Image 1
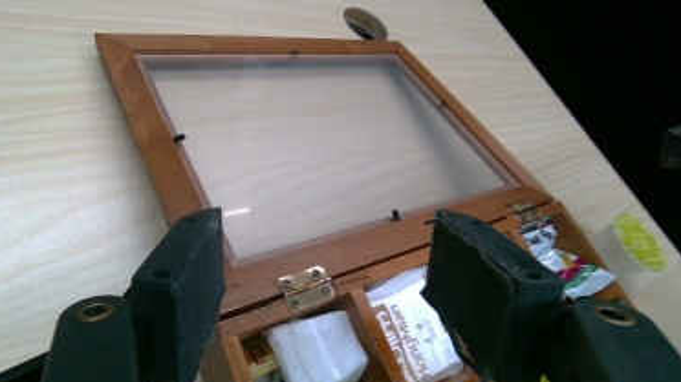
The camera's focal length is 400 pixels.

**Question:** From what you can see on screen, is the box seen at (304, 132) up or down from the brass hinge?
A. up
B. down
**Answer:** A. up

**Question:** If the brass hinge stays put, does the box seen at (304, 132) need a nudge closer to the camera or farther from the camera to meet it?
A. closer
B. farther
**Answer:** A. closer

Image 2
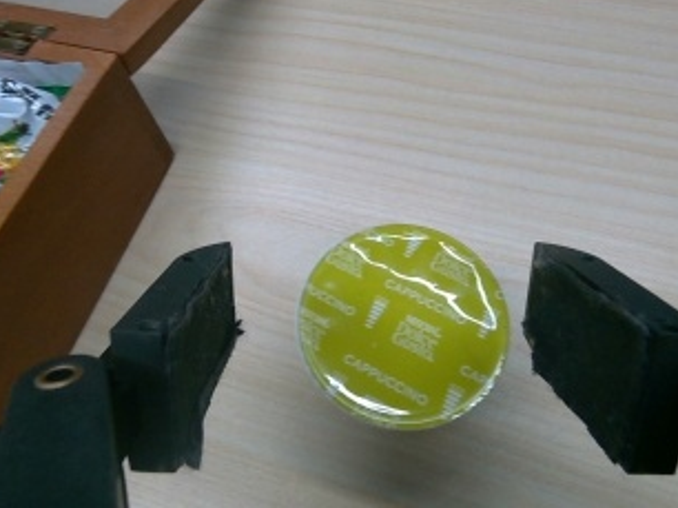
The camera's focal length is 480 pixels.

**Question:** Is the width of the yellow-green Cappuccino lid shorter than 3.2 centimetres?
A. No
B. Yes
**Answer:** A. No

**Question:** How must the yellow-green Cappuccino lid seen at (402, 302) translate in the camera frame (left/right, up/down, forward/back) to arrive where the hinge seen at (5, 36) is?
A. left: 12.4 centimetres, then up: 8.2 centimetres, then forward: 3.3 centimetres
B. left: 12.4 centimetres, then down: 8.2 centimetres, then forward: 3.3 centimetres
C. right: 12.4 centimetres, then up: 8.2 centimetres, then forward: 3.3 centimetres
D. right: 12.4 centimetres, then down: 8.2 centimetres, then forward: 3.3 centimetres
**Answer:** A. left: 12.4 centimetres, then up: 8.2 centimetres, then forward: 3.3 centimetres

